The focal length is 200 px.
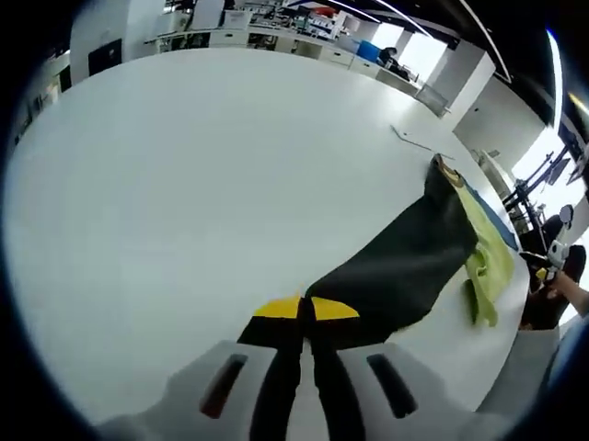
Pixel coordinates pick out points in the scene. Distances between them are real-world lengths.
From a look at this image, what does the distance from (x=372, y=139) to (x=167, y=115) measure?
33.0 centimetres

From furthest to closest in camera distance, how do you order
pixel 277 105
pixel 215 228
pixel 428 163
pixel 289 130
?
pixel 428 163, pixel 277 105, pixel 289 130, pixel 215 228

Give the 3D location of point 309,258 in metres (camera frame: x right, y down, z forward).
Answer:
(0.005, 0.035, 0.152)

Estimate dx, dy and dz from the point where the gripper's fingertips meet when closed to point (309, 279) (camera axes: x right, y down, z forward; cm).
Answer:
(0.7, -0.1, 1.8)

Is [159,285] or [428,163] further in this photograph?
[428,163]

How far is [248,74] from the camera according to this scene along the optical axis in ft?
1.101

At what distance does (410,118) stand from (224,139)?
1.960ft

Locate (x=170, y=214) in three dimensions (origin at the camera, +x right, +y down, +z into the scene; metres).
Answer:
(-0.110, -0.001, 0.134)

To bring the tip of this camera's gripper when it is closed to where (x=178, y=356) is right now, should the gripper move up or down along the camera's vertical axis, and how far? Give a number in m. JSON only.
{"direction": "down", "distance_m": 0.042}

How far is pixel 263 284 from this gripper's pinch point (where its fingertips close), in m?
0.027

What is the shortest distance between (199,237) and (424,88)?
3188 mm

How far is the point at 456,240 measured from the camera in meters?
0.218

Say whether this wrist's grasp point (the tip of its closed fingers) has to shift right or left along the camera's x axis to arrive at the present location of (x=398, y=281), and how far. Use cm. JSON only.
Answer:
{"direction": "right", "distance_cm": 8.6}

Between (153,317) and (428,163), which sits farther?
(428,163)

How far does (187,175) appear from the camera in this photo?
0.158 m

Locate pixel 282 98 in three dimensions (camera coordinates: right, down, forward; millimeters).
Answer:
(-38, -205, 296)

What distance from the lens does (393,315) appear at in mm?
134

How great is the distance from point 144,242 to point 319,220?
15.3cm

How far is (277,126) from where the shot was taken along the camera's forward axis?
0.240 metres

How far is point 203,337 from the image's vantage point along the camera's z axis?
0.096 meters

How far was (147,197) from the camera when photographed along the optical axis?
0.133 m

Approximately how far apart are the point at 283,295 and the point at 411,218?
0.179 meters

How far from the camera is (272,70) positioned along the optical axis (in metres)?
0.391

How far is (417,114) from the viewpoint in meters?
0.603

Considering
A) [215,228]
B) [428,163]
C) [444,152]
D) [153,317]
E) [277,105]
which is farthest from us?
[444,152]

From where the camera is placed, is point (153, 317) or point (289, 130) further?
point (289, 130)

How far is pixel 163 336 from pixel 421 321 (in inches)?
8.67
